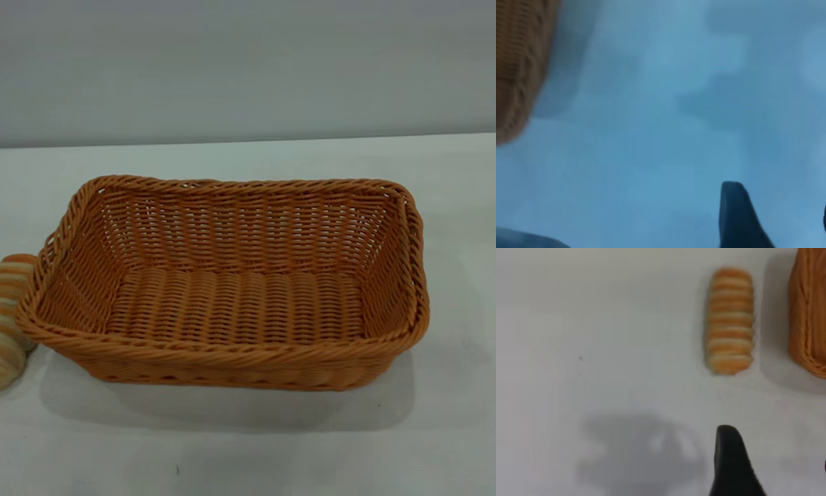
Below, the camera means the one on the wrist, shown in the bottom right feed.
Can I get the width of the bread at column 729, row 320? No need to be exact. Spell it out.
Answer: Six centimetres.
What does the bread at column 729, row 320 measure lengthwise? No need to be exact. Spell it out.
Answer: Fourteen centimetres.
Can you tell how far the bread at column 729, row 320 is from the camera? No need to be exact. Spell it out.
Answer: Forty centimetres.
